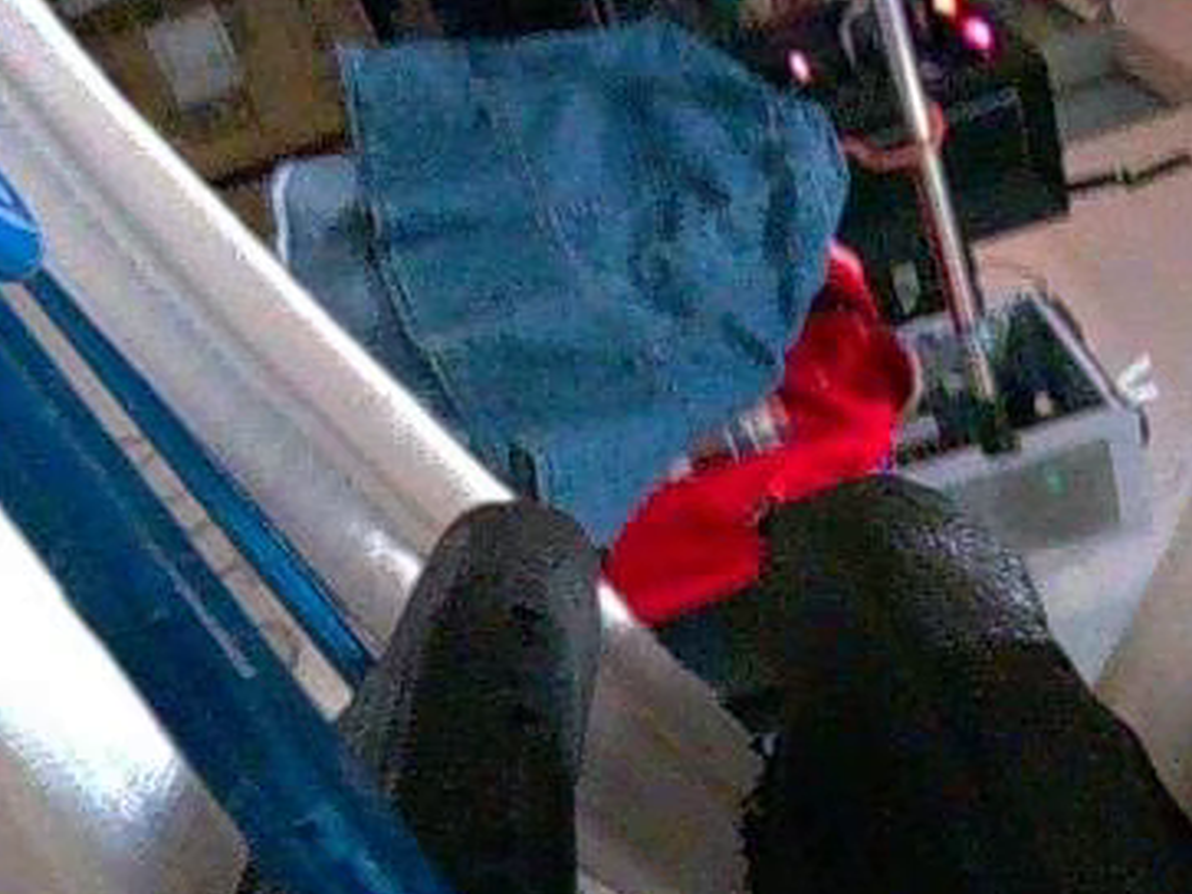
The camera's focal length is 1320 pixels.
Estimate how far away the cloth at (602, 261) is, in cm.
95.0
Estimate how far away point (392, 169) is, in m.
0.929
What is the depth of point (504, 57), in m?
0.979
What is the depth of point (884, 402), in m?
0.928
